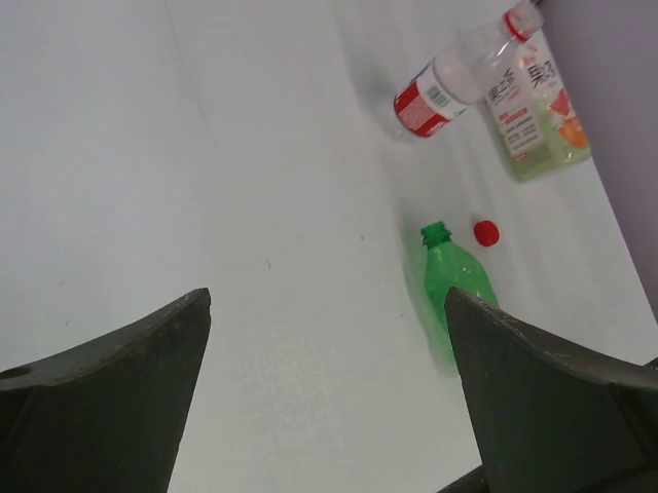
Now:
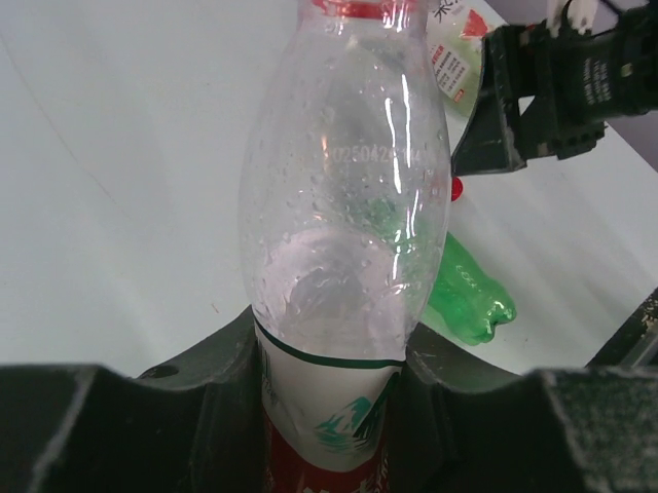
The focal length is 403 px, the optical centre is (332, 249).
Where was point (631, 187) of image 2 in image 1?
[622, 291]
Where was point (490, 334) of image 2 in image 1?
hidden
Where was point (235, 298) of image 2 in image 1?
[290, 261]
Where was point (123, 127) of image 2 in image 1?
[236, 62]
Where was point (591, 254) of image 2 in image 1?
[576, 335]
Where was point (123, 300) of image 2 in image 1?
[194, 224]
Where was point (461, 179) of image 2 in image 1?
[498, 230]
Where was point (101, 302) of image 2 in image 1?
[174, 218]
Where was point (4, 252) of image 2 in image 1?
[101, 136]
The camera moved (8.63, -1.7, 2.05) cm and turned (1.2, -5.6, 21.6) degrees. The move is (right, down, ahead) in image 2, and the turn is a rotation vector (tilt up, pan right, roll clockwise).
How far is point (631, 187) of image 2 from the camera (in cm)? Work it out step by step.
Match in image 1: (622, 291)
Lens distortion: small
With the camera's turn undone = (622, 291) rotated by (-1.2, 5.6, -21.6) degrees = (682, 177)
Disparity in x = 682 − 631 = 51 px
Pixels from centre = 682 − 332 = 350 px
Depth = (focal length × move right − pixels from centre × move ahead) ÷ disparity = (403 × 8.63 − 350 × 2.05) ÷ 51 = (3477.89 − 717.5) ÷ 51 = 2760.39 ÷ 51 = 54.1 cm
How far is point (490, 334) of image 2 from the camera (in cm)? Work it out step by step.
Match in image 1: hidden, so can't triangulate
Estimated depth ≈ 33.7 cm
